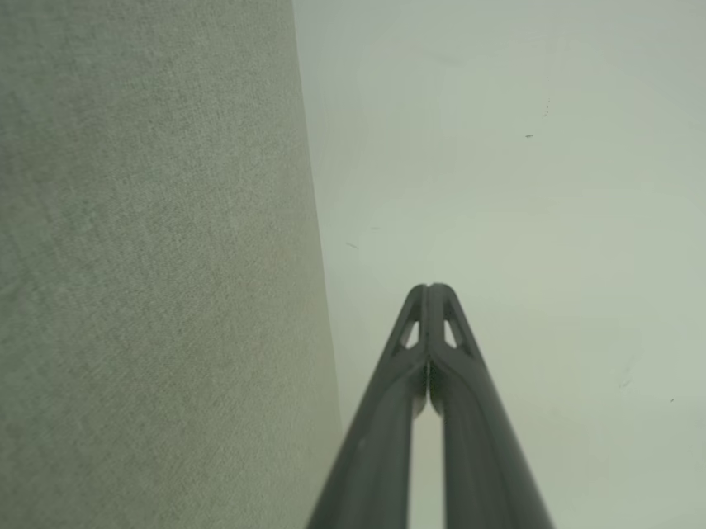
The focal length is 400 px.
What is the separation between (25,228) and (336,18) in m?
0.437

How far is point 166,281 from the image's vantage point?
0.196m

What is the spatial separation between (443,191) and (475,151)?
0.220 feet

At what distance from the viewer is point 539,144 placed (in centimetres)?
48.7

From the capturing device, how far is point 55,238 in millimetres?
146

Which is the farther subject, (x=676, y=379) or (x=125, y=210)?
(x=676, y=379)

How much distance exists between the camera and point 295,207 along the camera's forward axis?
344 millimetres

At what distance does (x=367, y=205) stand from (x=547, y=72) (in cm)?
28.5

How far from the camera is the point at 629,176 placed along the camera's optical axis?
0.472m

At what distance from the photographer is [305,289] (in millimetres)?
386

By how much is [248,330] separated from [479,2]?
0.425 m

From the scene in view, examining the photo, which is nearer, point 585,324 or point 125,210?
point 125,210

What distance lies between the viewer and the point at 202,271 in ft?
0.729

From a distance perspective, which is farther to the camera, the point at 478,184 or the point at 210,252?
the point at 478,184

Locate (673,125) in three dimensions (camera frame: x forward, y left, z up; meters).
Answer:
(0.431, -0.390, 0.174)

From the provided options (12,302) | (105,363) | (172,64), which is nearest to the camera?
(12,302)

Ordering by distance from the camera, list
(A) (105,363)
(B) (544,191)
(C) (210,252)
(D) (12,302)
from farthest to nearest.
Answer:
(B) (544,191), (C) (210,252), (A) (105,363), (D) (12,302)

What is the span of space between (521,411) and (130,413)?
69.4 centimetres

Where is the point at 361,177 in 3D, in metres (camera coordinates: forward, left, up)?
(0.558, -0.013, 0.120)

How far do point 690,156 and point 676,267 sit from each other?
6.49 inches

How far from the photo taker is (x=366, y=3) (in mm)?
457

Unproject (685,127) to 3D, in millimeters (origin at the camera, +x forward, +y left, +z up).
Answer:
(427, -405, 171)

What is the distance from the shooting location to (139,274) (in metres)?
0.180
